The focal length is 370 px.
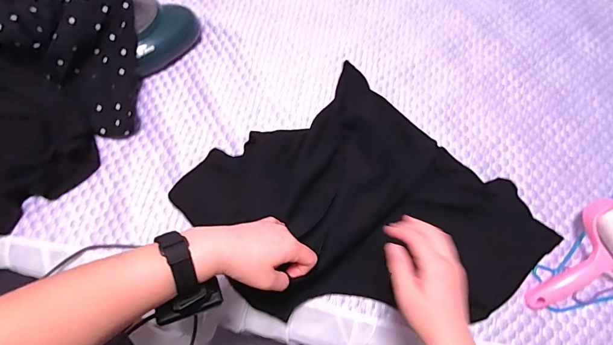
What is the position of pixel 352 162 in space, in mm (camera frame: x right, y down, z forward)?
(73, -16, 594)

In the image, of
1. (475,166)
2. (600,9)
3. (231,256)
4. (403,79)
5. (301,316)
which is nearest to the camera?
(231,256)

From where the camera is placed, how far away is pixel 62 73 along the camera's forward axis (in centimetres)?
59.5

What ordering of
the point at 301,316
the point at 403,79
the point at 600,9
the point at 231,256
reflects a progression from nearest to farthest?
the point at 231,256 < the point at 301,316 < the point at 403,79 < the point at 600,9

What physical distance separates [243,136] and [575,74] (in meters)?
0.653

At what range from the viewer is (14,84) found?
1.847ft

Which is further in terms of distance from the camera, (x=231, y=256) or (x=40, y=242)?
(x=40, y=242)

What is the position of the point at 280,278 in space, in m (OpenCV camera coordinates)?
(-0.029, 0.122, 0.424)

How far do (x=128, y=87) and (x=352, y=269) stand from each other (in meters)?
0.473

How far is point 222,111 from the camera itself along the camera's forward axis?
2.148ft

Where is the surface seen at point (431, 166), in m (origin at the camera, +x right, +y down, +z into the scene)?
(0.206, -0.010, 0.609)

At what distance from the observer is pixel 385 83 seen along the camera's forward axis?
690mm

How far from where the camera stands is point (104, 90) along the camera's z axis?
1.981 ft

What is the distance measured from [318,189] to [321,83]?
228mm

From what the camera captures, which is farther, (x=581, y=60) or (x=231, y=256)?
(x=581, y=60)

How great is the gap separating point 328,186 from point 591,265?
1.300 ft

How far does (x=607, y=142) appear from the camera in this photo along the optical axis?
660 mm

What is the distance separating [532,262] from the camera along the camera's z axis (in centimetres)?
56.4

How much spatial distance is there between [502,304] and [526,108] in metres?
0.360

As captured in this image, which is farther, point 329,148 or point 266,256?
point 329,148

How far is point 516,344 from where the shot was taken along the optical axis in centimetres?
53.1

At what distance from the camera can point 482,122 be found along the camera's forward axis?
0.661m

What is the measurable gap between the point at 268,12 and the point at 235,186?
0.383m
